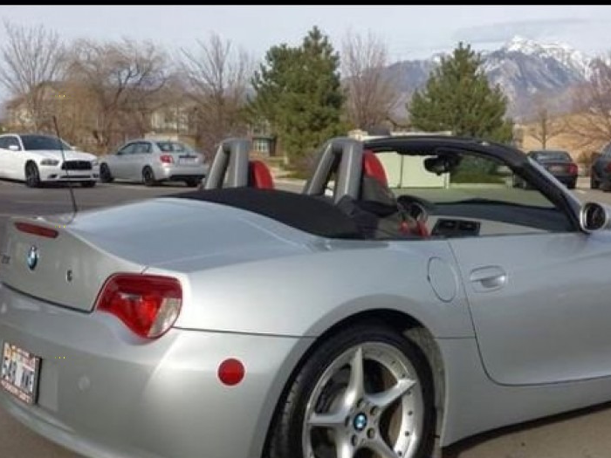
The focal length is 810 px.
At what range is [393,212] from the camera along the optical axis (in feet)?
12.6

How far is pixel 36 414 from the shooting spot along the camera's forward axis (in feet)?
9.89

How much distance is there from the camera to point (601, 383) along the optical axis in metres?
3.77

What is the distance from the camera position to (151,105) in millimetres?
44521

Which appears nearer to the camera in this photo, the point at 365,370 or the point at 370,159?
the point at 365,370

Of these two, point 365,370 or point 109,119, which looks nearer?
point 365,370

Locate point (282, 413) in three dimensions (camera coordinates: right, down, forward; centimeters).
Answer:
(-8, 65, 281)

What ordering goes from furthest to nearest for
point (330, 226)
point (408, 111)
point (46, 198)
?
1. point (408, 111)
2. point (46, 198)
3. point (330, 226)

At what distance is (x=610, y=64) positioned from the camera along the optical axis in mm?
61215

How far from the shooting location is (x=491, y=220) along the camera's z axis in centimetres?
424

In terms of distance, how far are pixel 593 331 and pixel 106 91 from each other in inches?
1638

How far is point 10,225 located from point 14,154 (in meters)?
20.2

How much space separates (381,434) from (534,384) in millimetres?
798

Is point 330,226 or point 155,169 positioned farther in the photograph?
point 155,169

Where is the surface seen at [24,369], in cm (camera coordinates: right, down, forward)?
(-106, 53, 306)

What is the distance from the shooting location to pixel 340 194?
378 centimetres

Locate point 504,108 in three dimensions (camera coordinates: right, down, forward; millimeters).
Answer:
(9495, -5756, 38561)

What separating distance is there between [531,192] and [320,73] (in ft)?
110

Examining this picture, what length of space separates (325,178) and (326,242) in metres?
1.11

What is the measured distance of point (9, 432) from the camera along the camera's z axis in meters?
3.87

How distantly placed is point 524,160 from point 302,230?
127cm

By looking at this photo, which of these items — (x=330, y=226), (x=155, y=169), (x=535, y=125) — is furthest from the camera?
(x=535, y=125)

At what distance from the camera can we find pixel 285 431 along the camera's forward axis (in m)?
2.80
